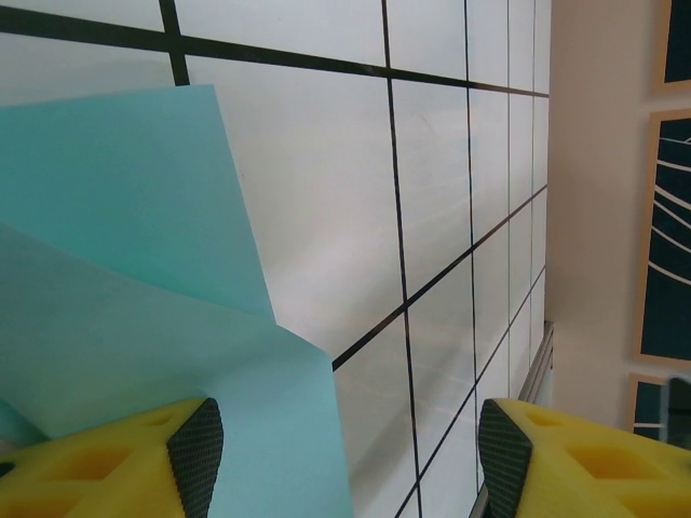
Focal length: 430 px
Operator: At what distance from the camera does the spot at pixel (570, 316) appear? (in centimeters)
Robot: 60.6 centimeters
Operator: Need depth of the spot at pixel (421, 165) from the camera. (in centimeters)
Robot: 20.3 centimeters
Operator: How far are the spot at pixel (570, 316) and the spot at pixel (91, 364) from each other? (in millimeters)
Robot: 649 millimeters
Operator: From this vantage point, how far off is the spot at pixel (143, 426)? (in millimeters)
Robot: 76 millimeters
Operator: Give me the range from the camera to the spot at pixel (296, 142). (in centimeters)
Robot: 12.7 centimeters
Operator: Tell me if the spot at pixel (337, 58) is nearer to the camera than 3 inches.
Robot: No
